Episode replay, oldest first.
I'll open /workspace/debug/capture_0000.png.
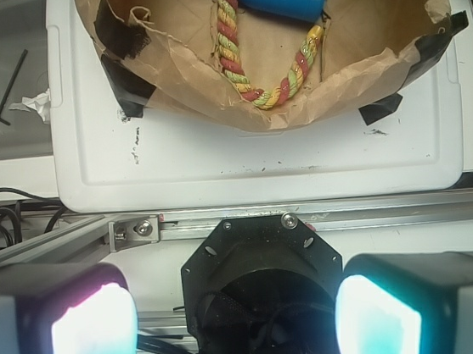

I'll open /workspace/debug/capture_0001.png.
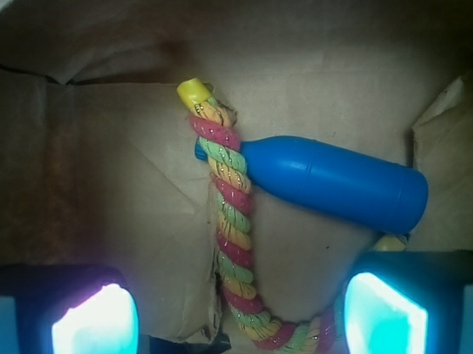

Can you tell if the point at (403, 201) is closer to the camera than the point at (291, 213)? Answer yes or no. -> yes
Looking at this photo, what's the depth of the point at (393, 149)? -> roughly 11.8cm
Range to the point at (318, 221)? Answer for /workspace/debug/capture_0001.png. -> roughly 12.6cm
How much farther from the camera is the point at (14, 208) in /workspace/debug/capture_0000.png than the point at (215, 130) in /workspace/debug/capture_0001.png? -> 16.8cm
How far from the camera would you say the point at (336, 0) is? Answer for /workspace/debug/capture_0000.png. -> roughly 24.9cm
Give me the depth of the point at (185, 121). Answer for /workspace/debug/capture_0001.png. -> roughly 12.8cm
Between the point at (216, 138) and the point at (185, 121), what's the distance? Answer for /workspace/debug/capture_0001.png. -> roughly 2.4cm
